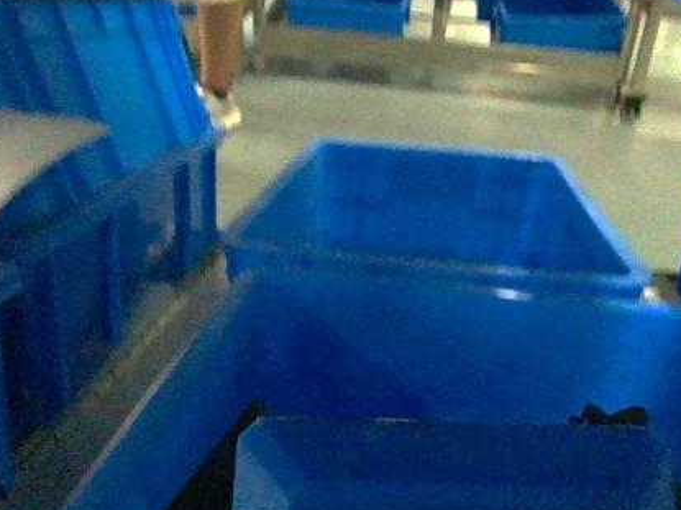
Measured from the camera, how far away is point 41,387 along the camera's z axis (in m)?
0.511

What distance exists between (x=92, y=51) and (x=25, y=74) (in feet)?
0.385

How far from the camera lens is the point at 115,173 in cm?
61.2

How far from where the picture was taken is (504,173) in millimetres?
846

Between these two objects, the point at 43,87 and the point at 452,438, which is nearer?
the point at 452,438

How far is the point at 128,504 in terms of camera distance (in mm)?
259

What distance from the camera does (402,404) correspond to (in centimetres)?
47.4

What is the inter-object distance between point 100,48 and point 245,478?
0.649m

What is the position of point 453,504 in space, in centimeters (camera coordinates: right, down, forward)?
(1.0, 2.3, 6.0)

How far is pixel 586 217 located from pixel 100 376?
1.529ft

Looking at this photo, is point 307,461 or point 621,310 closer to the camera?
point 307,461

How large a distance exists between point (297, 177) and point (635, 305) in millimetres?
412

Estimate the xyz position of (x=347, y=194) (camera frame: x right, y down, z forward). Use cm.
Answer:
(0.8, -7.9, 88.4)

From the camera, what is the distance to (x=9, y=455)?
459mm

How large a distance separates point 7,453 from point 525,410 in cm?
35.8

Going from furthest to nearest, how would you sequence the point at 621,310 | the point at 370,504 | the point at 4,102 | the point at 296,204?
the point at 296,204 > the point at 4,102 > the point at 621,310 > the point at 370,504

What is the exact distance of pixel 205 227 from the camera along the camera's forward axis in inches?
34.34

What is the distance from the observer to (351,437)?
0.218ft

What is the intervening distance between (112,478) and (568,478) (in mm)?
229

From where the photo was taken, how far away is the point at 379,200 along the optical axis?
0.882m

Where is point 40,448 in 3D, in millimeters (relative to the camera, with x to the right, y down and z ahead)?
(-224, 145, 499)

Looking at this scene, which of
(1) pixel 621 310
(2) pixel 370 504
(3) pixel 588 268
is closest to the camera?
(2) pixel 370 504

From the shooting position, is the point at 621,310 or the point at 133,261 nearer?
the point at 621,310
